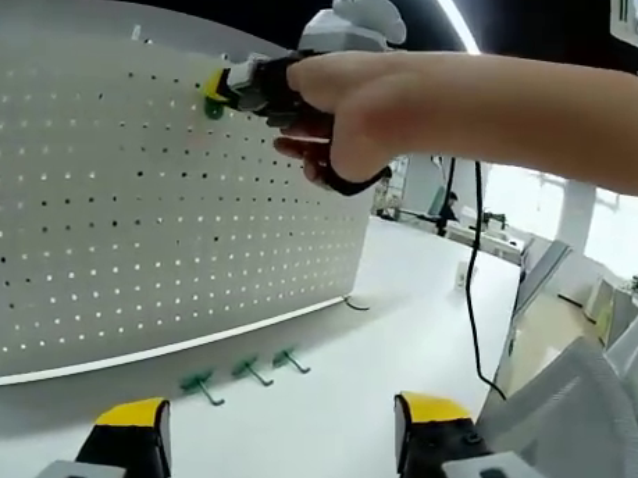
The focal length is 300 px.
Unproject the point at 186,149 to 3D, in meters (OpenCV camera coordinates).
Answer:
(-0.140, -0.101, 0.287)

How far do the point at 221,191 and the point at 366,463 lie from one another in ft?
1.134

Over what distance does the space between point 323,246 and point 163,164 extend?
31.2 centimetres

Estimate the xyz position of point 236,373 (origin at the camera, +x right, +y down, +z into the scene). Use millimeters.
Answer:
(-100, 168, 330)

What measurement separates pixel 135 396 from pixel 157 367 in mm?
59

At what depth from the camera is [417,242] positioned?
5.019ft

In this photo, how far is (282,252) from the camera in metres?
0.445

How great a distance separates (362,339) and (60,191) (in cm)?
47.8

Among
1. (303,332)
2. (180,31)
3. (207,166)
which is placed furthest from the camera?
(180,31)

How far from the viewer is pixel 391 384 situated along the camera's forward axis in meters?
0.370

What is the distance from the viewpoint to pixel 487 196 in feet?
16.158

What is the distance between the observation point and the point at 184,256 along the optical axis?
32.0 centimetres

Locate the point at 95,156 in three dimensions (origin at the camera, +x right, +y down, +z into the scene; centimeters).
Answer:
(-20.8, -8.5, 21.2)

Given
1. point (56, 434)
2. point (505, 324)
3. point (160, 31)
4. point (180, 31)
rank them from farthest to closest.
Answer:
point (180, 31) → point (160, 31) → point (505, 324) → point (56, 434)

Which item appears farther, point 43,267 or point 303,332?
point 303,332

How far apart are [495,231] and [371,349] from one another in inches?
148.64

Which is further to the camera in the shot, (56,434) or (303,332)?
(303,332)

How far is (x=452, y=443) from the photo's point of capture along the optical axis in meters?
0.067

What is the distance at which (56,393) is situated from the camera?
0.620 feet

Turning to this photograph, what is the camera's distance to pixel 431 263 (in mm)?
1129

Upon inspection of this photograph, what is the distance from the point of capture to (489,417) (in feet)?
0.973

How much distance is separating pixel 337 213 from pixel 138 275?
0.343 m

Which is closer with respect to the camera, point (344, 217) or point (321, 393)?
point (321, 393)
